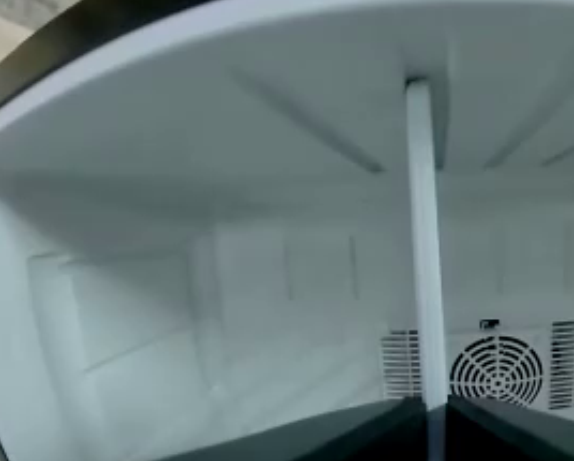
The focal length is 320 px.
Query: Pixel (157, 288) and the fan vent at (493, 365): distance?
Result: 27.5 cm
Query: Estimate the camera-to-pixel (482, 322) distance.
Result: 22.6 cm
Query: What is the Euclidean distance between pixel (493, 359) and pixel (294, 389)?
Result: 19.3 cm
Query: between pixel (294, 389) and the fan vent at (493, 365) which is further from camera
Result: pixel (294, 389)
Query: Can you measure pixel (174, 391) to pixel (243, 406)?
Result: 9.0 cm
